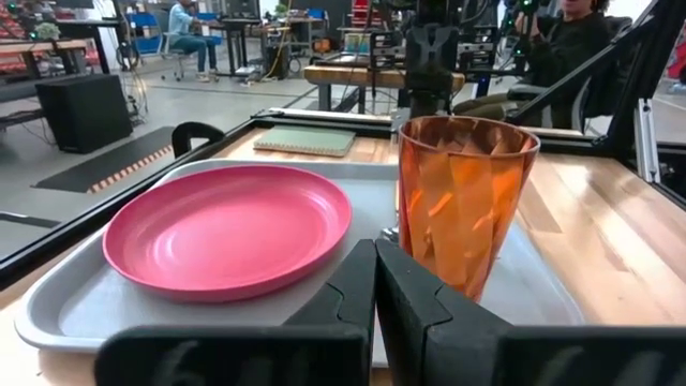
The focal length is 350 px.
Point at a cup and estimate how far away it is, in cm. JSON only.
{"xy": [462, 202], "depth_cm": 20.9}
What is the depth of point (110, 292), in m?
0.317
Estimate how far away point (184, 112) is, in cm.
435.6
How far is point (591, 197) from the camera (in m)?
0.506
